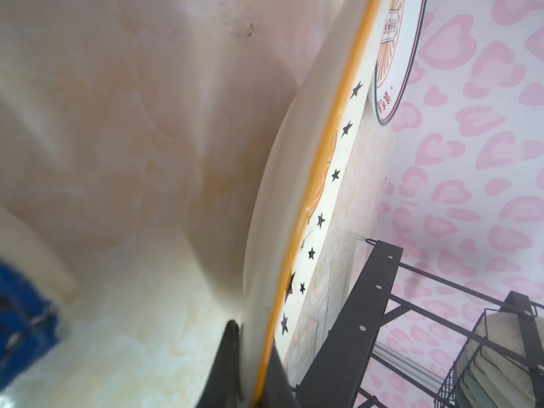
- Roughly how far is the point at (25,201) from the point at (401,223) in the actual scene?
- Between the point at (25,201) and the point at (401,223), the distance is 27.7 inches.
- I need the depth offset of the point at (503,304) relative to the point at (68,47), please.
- The range offset of the point at (503,304) beyond the point at (68,47) is 13.9 inches.
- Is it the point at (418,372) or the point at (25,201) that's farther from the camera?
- Measured from the camera, the farther of the point at (418,372) and the point at (25,201) is the point at (418,372).
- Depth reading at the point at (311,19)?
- The depth of the point at (311,19) is 6.3 inches.
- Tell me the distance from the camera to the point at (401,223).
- From where the picture was taken, the point at (401,223) is about 25.0 inches away.
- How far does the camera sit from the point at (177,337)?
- The range from the camera to the point at (177,337) is 4.9 inches.
